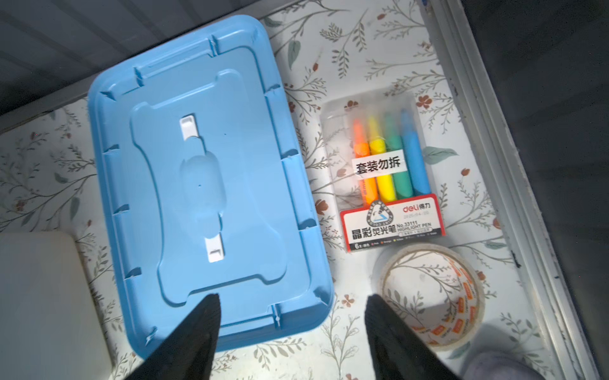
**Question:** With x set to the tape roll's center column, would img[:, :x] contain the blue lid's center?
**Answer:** Yes.

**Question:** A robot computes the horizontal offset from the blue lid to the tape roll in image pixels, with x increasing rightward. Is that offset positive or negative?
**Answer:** Positive.

